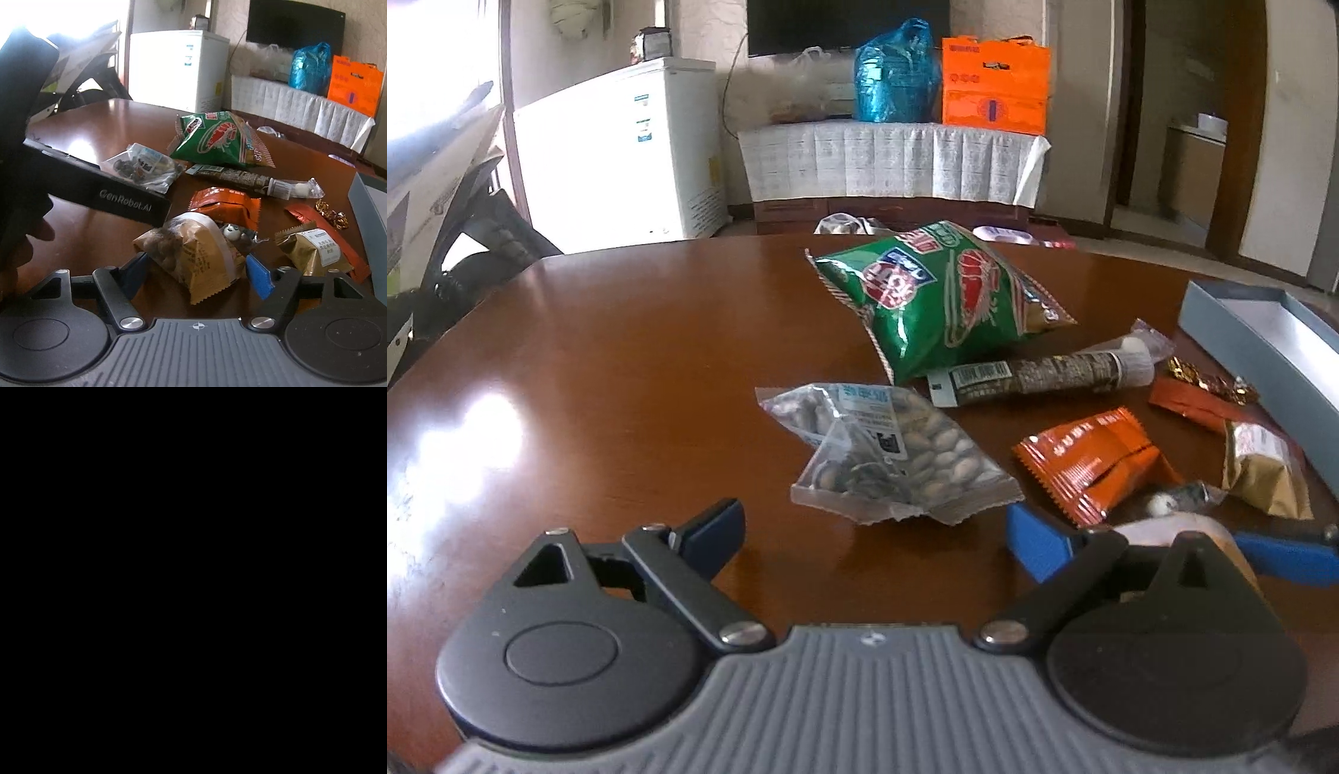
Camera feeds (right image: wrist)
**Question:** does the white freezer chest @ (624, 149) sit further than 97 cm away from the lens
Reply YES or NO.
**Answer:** YES

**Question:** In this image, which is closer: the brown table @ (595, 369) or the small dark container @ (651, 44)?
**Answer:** brown table

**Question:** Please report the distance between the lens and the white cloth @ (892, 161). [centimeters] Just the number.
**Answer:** 171.8

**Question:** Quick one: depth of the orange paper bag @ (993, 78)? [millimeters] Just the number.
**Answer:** 1439

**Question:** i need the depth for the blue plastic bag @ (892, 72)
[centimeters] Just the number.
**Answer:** 151.2

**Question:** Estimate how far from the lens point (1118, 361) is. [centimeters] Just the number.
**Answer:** 23.1

